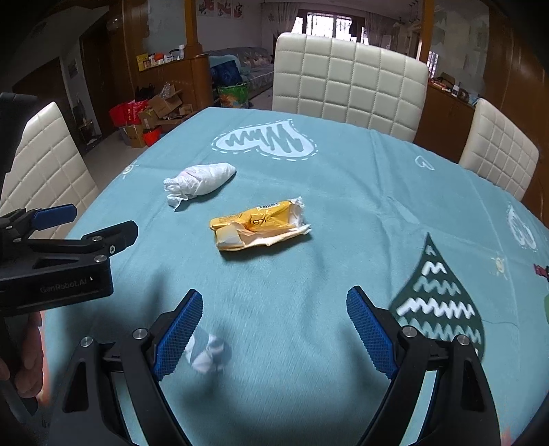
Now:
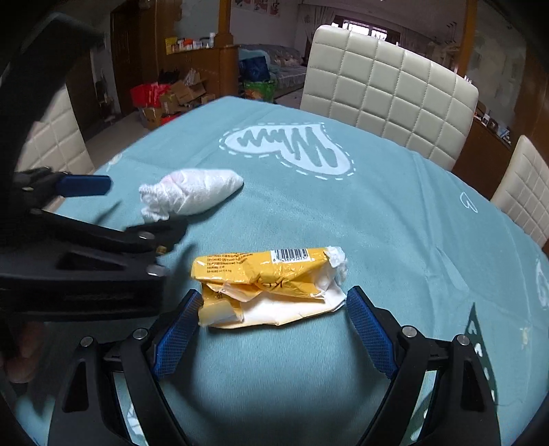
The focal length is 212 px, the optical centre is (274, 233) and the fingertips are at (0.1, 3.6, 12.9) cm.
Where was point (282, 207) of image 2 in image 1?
[265, 182]
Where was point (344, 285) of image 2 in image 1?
[310, 222]
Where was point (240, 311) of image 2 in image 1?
[244, 241]
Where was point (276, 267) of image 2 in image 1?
[260, 211]
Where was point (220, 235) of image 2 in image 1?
[226, 204]
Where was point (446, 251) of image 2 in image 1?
[397, 197]
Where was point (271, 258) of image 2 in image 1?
[257, 208]
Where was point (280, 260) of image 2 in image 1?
[262, 208]
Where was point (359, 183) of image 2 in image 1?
[321, 159]
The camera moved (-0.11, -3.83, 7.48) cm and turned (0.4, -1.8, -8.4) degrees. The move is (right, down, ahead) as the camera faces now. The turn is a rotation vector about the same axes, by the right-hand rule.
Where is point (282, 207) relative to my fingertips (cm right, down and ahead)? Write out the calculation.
In image 1: (265, 182)
Lens distortion: small
With the camera's turn undone = (265, 182) rotated by (-0.4, 1.8, 8.4) degrees = (279, 183)
Shift in y = 183 − 207 = -24 px
Pixels from centre = 183 − 233 = -50 px
Depth = (focal length × move down − pixels from centre × move ahead) / shift = (212 × (-3.83) − (-50) × 7.48) / (-24) = (-811.96 − (-374)) / (-24) = -437.96 / (-24) = 18.2 cm
Right of the camera = (x − centre x) × depth / focal length = (282 − 274) × 18.2 / 212 = 0.7 cm
Down from the camera = (y − centre y) × depth / focal length = (207 − 233) × 18.2 / 212 = -2.2 cm
From the fingertips = (right, down, depth) − fingertips = (0.7, -2.2, 18.2) − (0.1, 3.6, 12.9) = (0.6, -5.8, 5.3) cm
Would closing now pinch that exact spot? no
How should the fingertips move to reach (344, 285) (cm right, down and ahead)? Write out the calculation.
In image 1: (310, 222)
Lens distortion: small
With the camera's turn undone = (310, 222) rotated by (-0.4, 1.8, 8.4) degrees = (318, 229)
Shift in y = 229 − 285 = -56 px
Pixels from centre = 229 − 233 = -4 px
Depth = (focal length × move down − pixels from centre × move ahead) / shift = (212 × (-3.83) − (-4) × 7.48) / (-56) = (-811.96 − (-29.92)) / (-56) = -782.04 / (-56) = 14.0 cm
Right of the camera ≈ 4.9 cm
Down from the camera ≈ 3.7 cm
From the fingertips = (right, down, depth) − fingertips = (4.9, 3.7, 14.0) − (0.1, 3.6, 12.9) = (4.8, 0.1, 1.1) cm
Would closing now pinch that exact spot? maybe
